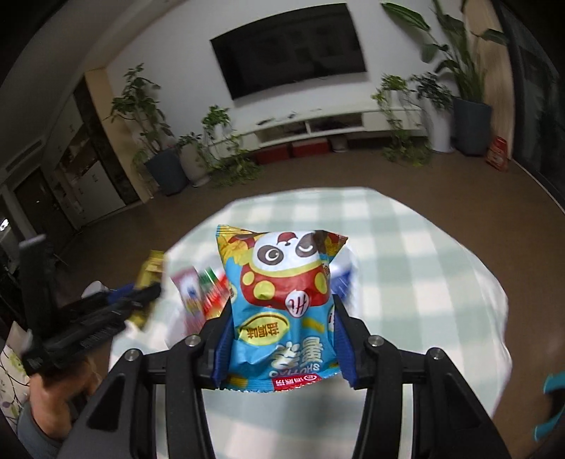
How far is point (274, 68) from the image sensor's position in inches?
59.70

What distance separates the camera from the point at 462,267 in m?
0.246

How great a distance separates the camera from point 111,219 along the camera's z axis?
275.2 centimetres

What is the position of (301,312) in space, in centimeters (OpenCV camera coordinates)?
(0.8, 3.0, 9.1)

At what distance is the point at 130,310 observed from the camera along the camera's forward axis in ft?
0.499

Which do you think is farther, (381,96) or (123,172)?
(123,172)

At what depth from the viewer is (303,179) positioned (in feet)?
5.496

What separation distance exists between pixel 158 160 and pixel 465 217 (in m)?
2.787

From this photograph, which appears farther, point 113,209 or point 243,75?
point 113,209

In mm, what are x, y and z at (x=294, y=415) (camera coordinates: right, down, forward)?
(13, 192, 189)

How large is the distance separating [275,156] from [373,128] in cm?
103.1

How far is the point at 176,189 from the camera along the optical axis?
2264 mm

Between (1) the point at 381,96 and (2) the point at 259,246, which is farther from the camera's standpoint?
(1) the point at 381,96

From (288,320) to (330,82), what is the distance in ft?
7.111

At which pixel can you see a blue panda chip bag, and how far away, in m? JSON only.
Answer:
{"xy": [282, 303], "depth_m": 0.092}

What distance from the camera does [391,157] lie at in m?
1.563

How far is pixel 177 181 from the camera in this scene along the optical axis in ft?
7.243

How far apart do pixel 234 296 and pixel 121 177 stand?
11.041 ft
